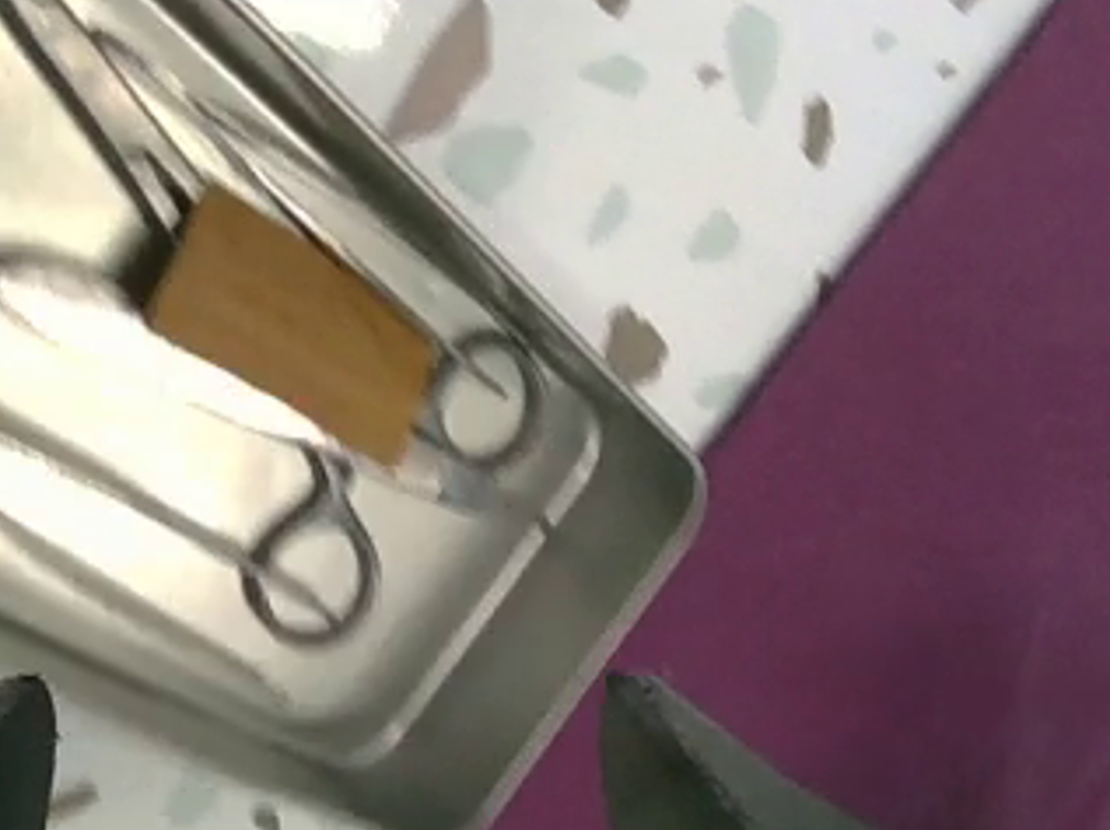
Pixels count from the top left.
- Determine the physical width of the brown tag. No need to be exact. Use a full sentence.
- A grasp on the brown tag requires a jaw opening of about 23mm.
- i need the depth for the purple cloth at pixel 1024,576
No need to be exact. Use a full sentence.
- Looking through the camera, the purple cloth at pixel 1024,576 is about 384mm away.
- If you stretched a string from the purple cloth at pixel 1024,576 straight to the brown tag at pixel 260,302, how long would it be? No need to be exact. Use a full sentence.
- The actual distance between the purple cloth at pixel 1024,576 and the brown tag at pixel 260,302 is close to 271mm.
